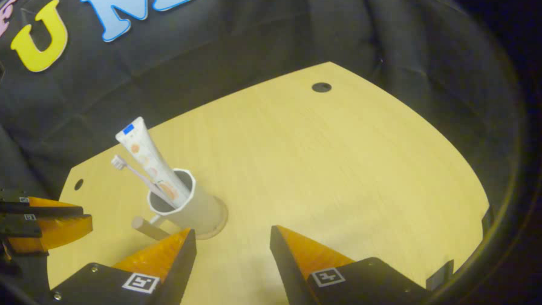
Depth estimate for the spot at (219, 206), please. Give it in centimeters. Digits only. 30.3
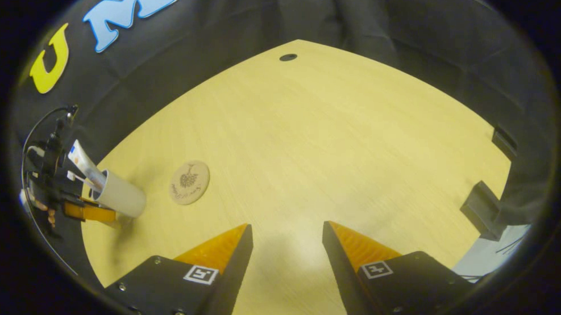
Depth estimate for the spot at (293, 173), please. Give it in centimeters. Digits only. 25.6
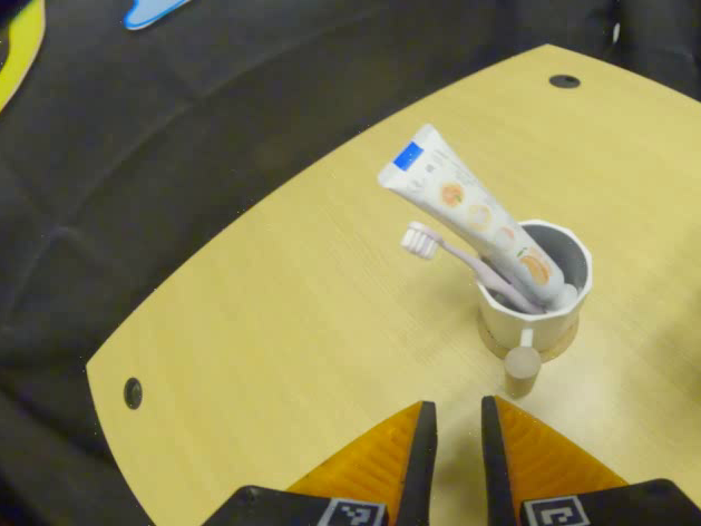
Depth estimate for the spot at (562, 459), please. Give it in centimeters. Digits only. 7.9
